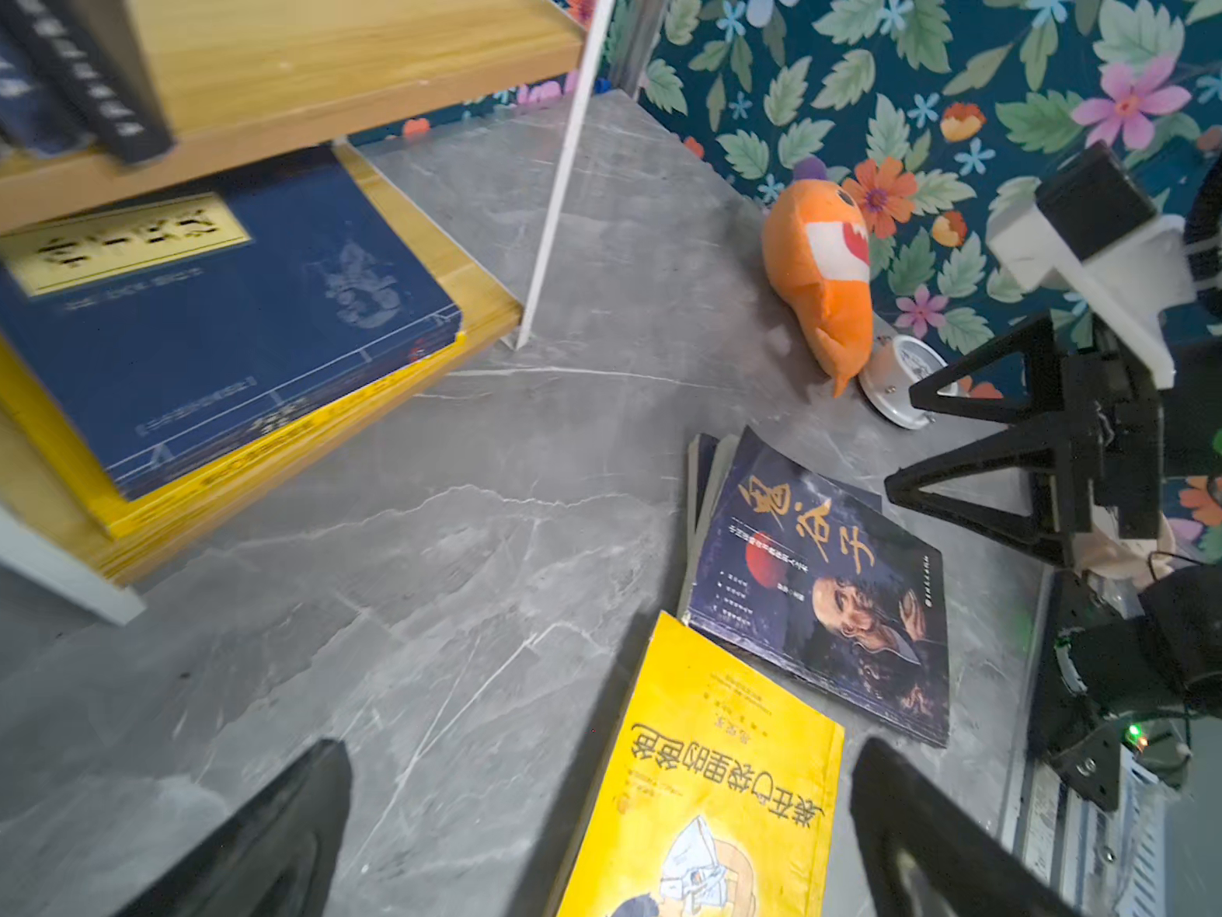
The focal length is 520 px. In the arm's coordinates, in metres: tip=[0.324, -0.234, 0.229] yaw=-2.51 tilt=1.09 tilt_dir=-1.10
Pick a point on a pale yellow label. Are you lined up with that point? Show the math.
Pale yellow label: at (123, 245)
Spot straight below the gripper: (472, 829)
Offset right in the picture ≈ -0.202 m
Offset up in the picture ≈ 0.215 m
Picture right, in the arm's axes = (cos(yaw), sin(yaw)) = (cos(-2.51), sin(-2.51)) = (-0.807, -0.590)
Picture up, in the arm's axes = (-sin(yaw), cos(yaw)) = (0.590, -0.807)
Move = offset right · picture right + offset up · picture up = -0.202 · (-0.807, -0.590) + 0.215 · (0.590, -0.807) = (0.290, -0.054) m
New position = tip + move = (0.324, -0.234) + (0.290, -0.054) = (0.614, -0.288) m
Length of the move = √(0.290² + (-0.054)²) = 0.295 m
Lined up (within 0.02 m)? 0.295 ≥ 0.02, so no
